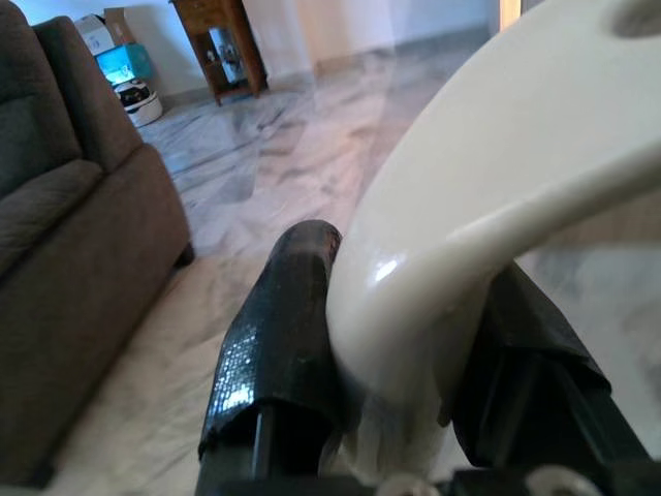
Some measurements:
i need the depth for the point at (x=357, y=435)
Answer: about 68 mm
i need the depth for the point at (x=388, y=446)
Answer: about 70 mm
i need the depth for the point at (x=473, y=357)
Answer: about 70 mm
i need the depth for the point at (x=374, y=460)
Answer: about 73 mm
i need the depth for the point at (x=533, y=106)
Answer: about 60 mm
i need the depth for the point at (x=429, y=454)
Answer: about 78 mm
